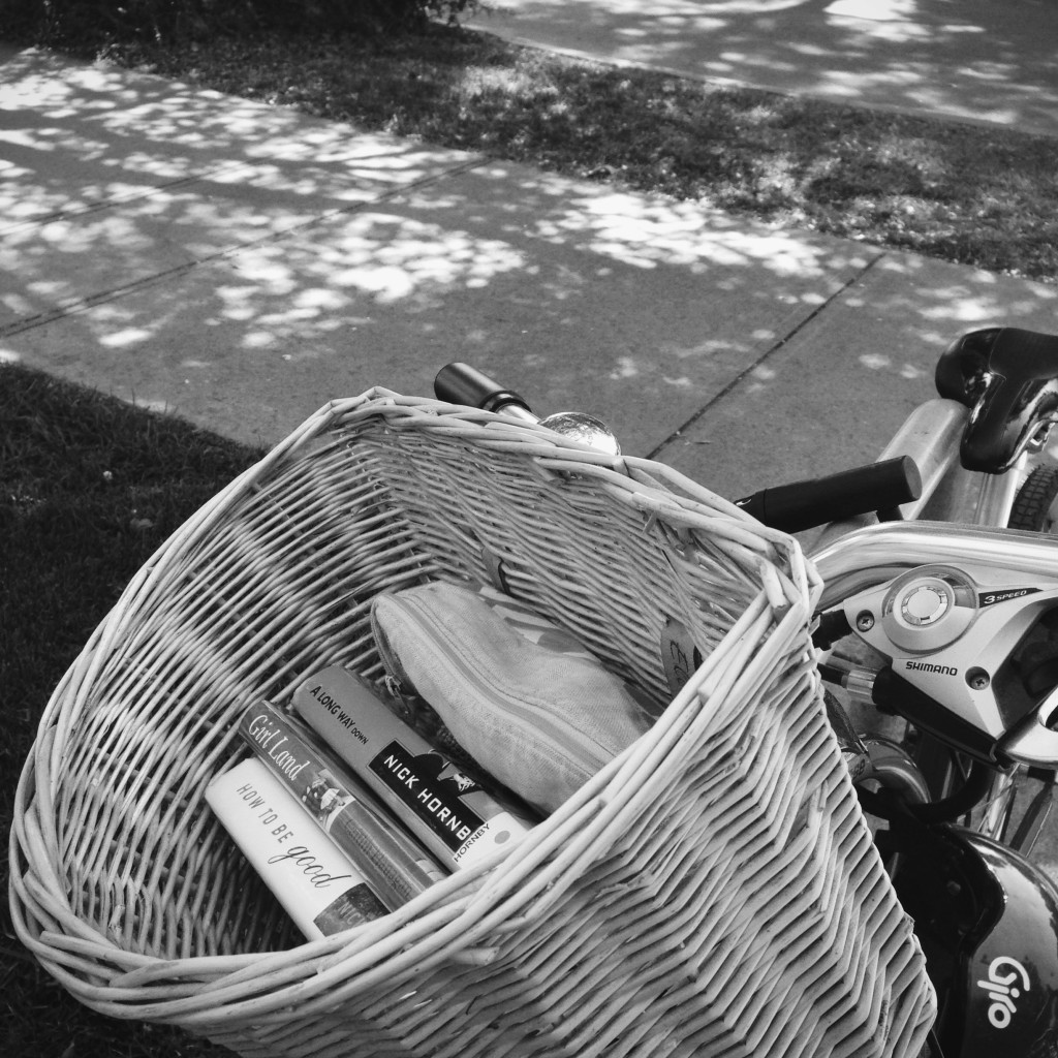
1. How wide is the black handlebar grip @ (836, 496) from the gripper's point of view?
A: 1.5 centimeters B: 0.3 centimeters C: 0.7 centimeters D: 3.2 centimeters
D: 3.2 centimeters
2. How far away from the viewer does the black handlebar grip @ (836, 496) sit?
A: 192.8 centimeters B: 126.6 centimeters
B: 126.6 centimeters
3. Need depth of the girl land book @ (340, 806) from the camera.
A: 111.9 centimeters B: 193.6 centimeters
A: 111.9 centimeters
